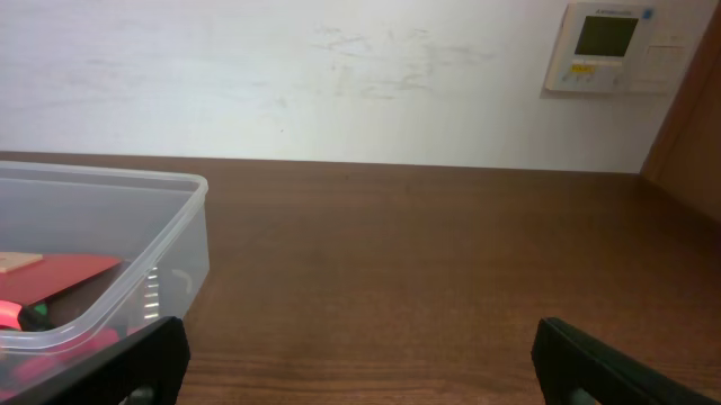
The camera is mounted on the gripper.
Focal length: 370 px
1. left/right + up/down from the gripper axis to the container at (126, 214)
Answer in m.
Shift 0.225 meters to the left and 0.086 meters down.
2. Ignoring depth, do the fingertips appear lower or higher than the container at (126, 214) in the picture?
In the picture, the fingertips appear lower than the container at (126, 214).
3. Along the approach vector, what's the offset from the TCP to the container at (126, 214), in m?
Roughly 0.241 meters ahead of the tips.
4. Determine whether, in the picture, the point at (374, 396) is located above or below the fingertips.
In the picture, the point at (374, 396) is below the fingertips.
